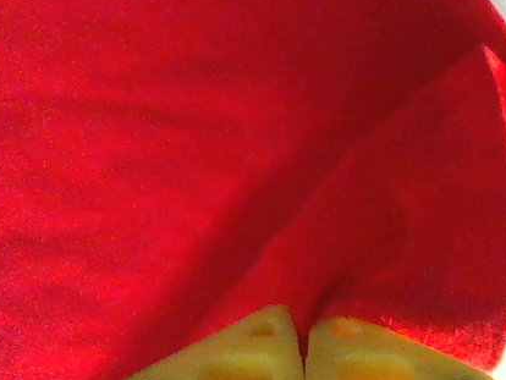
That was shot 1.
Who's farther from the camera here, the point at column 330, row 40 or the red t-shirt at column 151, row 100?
the red t-shirt at column 151, row 100
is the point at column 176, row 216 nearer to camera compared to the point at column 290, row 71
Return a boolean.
false
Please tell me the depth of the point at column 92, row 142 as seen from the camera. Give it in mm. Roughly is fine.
150 millimeters
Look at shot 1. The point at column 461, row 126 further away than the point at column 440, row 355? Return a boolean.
true
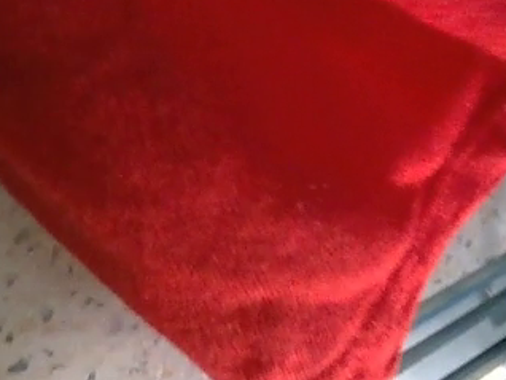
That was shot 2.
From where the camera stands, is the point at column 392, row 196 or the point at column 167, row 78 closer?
the point at column 167, row 78
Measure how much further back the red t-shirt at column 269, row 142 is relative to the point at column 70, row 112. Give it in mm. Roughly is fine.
21 millimeters
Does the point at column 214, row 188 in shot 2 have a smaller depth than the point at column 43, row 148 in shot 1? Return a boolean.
true
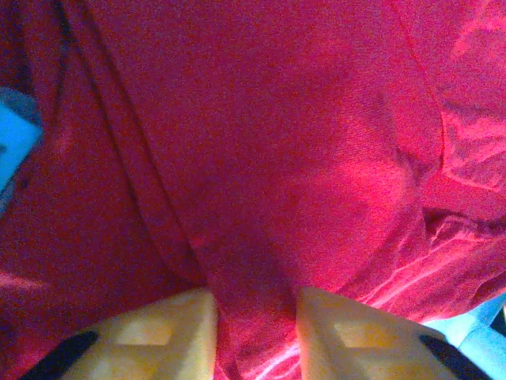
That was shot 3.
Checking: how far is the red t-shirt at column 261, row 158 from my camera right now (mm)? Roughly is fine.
90 millimeters
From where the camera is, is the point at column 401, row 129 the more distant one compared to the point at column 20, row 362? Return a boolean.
true
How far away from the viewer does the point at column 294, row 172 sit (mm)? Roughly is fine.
98 millimeters
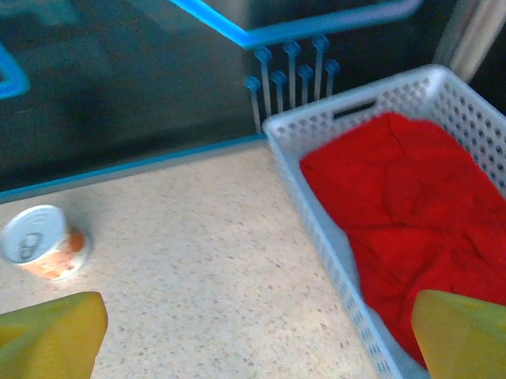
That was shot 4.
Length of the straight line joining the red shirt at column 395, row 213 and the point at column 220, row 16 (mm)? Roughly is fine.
293 millimeters
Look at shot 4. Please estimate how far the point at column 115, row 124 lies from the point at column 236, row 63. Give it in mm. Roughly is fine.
186 millimeters
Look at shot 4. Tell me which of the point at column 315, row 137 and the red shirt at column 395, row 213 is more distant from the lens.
the point at column 315, row 137
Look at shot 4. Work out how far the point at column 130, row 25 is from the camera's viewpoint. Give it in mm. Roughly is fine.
326 millimeters
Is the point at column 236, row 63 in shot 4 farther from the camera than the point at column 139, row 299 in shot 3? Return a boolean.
true
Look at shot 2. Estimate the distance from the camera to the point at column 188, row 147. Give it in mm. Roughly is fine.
83 millimeters
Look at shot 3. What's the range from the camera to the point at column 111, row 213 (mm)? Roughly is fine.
78 millimeters
